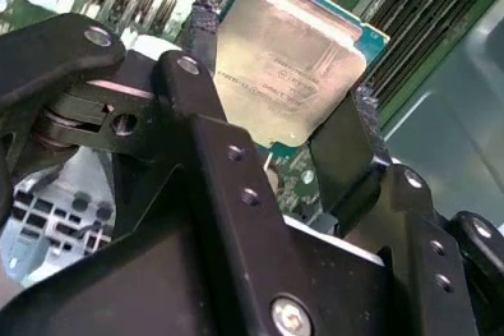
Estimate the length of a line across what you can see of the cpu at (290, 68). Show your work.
Actual size ~ 4.2 cm
Edge pixels: (218, 24), (340, 99)
Size in pixels = sqrt((340 - 218)**2 + (99 - 24)**2) = 143 px
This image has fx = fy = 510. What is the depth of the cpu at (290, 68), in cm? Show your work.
Depth = focal length * actual size / size in pixels = 510 * 4.2 / 143 = 15.0 cm
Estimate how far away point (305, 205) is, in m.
0.320
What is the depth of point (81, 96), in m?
0.099
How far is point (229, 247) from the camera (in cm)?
6.7
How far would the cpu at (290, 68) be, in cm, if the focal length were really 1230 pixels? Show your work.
Depth = focal length * actual size / size in pixels = 1230 * 4.2 / 143 = 36.1 cm
